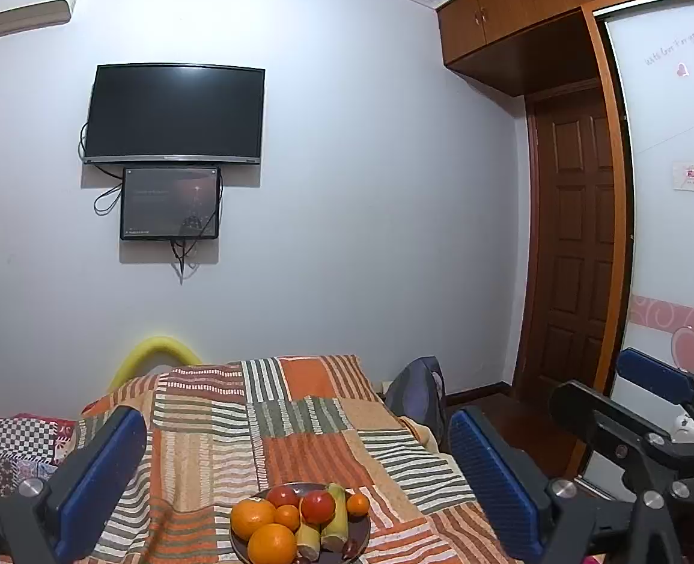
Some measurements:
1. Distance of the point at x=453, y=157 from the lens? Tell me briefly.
1.94 m.
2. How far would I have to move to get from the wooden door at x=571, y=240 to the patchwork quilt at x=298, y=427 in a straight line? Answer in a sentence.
They're about 1.95 m apart.
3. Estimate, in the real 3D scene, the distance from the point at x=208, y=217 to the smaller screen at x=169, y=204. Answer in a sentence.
I'd say 0.16 m.
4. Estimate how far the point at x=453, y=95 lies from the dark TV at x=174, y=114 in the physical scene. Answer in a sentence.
My estimate is 1.53 m.
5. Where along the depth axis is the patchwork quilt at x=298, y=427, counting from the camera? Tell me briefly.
Close to 0.70 m.
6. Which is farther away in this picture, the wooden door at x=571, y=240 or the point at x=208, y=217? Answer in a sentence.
It would be the wooden door at x=571, y=240.
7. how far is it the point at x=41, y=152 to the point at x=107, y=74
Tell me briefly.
About 0.42 m, straight-line.
